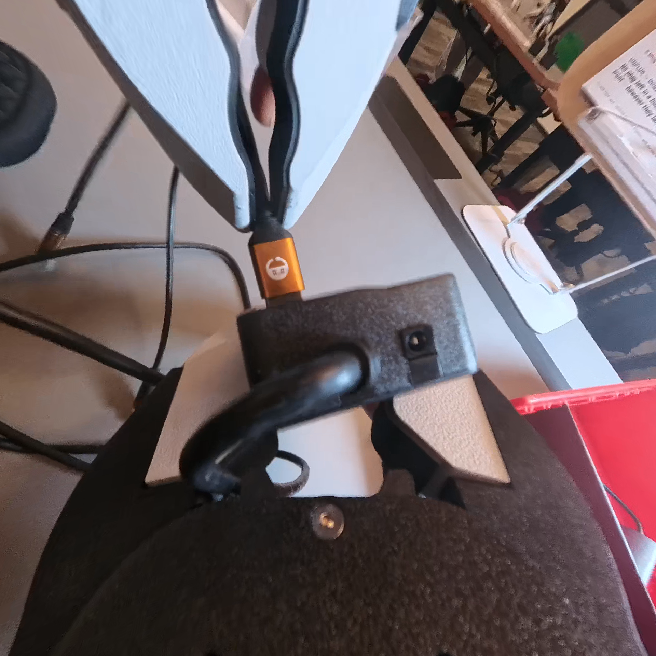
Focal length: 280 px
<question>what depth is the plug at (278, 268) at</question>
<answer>84 mm</answer>
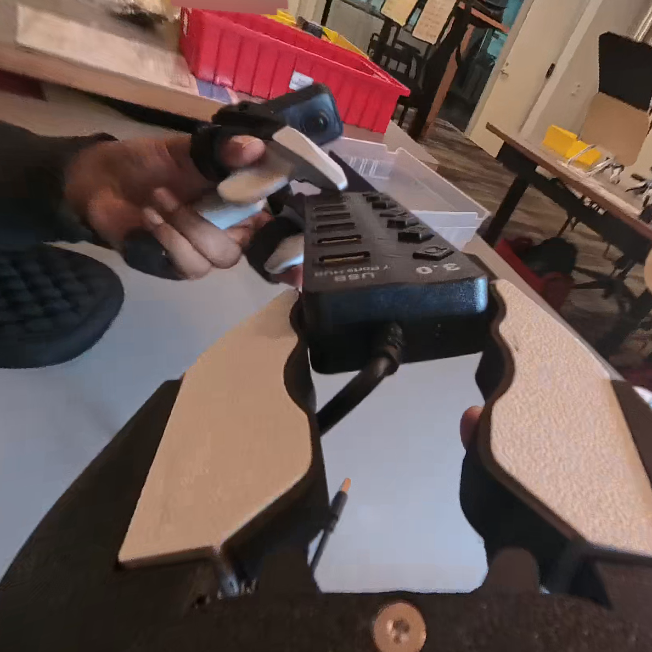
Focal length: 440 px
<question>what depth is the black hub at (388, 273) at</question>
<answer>112 mm</answer>
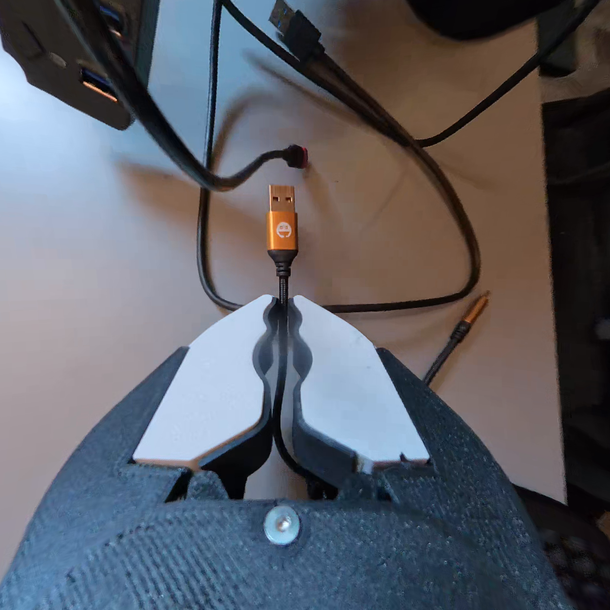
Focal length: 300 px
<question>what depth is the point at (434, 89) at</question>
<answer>218 mm</answer>
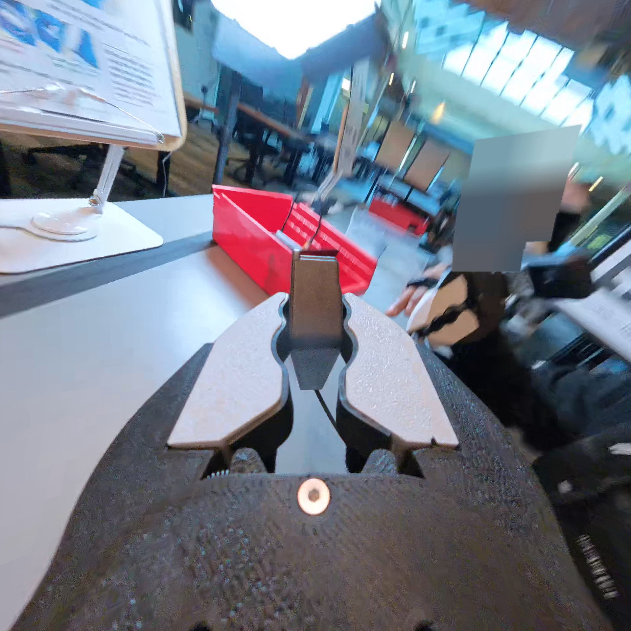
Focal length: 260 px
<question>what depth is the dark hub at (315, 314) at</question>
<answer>111 mm</answer>
